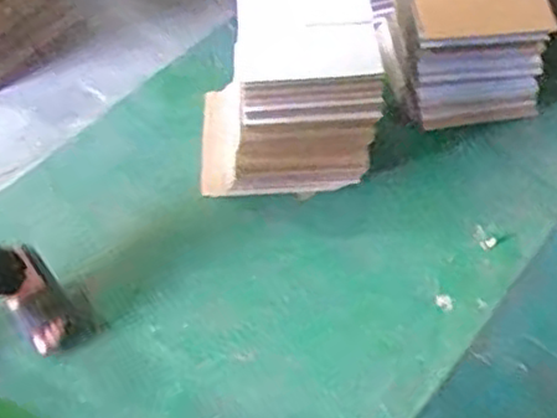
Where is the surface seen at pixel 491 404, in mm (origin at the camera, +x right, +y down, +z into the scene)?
(179, 165, 650)

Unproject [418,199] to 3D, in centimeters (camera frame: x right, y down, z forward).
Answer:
(31.8, -2.2, 176.0)

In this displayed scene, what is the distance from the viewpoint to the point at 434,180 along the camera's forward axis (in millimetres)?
1785

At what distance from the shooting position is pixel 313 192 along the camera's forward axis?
177.2cm

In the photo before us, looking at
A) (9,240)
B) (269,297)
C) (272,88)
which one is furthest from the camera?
(9,240)

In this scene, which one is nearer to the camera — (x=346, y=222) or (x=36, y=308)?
(x=36, y=308)

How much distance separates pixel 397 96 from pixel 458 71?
6.51 inches

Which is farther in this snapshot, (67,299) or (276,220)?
(276,220)

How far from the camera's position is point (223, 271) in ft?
5.73

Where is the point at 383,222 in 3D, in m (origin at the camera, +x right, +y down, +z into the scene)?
(0.236, 0.031, 1.743)

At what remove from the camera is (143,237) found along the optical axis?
186.5cm

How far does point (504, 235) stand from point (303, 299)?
46.2 cm

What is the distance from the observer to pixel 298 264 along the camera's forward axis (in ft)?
5.75

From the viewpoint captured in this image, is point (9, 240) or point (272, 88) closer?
point (272, 88)

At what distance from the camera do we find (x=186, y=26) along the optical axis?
90.32 inches

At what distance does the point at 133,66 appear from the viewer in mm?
2309

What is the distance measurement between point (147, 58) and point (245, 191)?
737 mm

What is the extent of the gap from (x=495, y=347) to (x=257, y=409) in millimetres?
992

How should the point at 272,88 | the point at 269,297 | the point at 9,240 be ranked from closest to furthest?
the point at 272,88 → the point at 269,297 → the point at 9,240

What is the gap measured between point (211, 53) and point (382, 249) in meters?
0.70

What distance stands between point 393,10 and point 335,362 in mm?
863

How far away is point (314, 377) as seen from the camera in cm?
163.0

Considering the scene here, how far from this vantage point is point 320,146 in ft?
5.41
